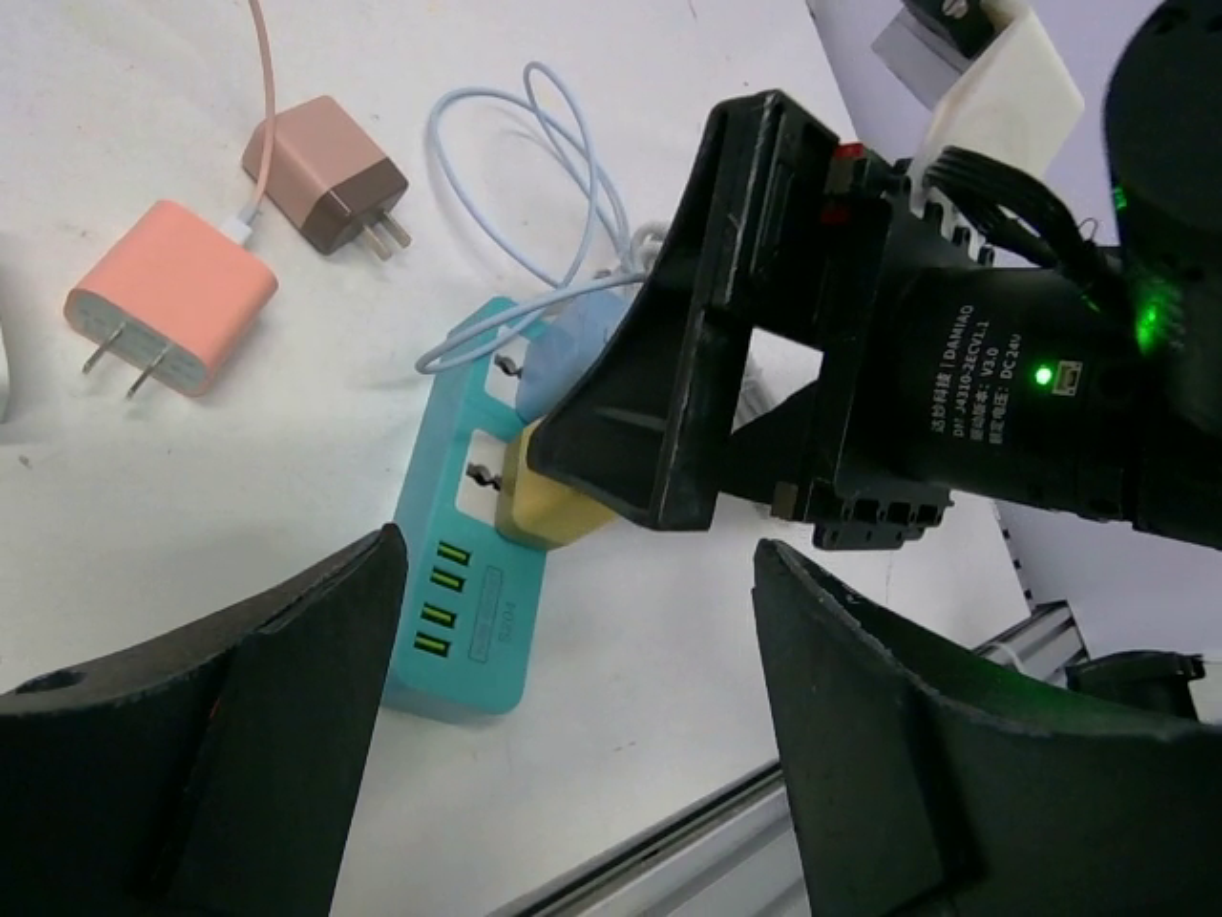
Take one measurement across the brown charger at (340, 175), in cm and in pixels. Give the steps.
Physical size ≈ 4.5 cm
Opposite edges: (290, 223), (375, 143)
Size in pixels = √((375 - 290)² + (223 - 143)²) = 117 px
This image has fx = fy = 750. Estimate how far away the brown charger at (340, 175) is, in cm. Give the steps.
Distance = focal length × physical size / size in pixels = 750 × 4.5 / 117 = 28.8 cm
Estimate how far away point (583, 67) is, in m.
0.450
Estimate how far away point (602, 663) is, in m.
0.313
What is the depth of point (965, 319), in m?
0.168
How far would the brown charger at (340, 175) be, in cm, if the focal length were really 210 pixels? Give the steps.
Distance = focal length × physical size / size in pixels = 210 × 4.5 / 117 = 8.1 cm
